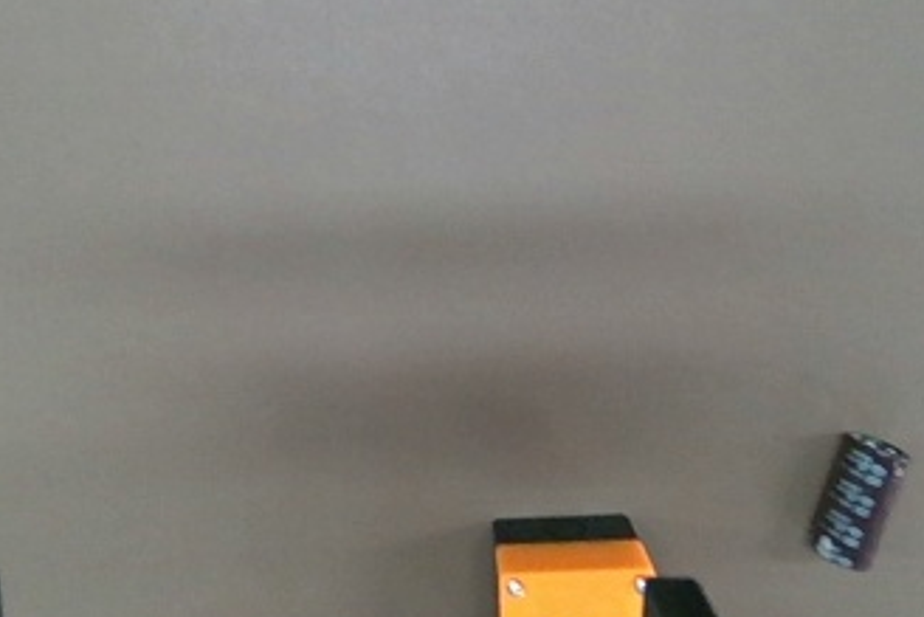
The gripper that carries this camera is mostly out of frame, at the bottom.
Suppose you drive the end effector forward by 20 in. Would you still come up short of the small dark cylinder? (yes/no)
No
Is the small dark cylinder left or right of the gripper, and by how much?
For the small dark cylinder: 9.5 in to the right.
